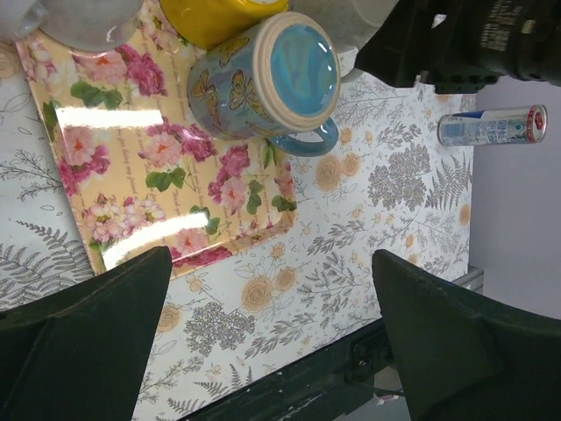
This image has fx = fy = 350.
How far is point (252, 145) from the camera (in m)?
0.36
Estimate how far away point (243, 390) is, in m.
0.40
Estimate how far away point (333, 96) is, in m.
0.27
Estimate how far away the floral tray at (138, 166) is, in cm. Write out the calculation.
Real size ≈ 20.9 cm
Edge pixels: (131, 39), (207, 264)
Apparent size = sqrt((207 - 131)^2 + (264 - 39)^2) = 237 px
Distance = focal length * real size / apparent size = 350 * 20.9 / 237 = 30.9 cm
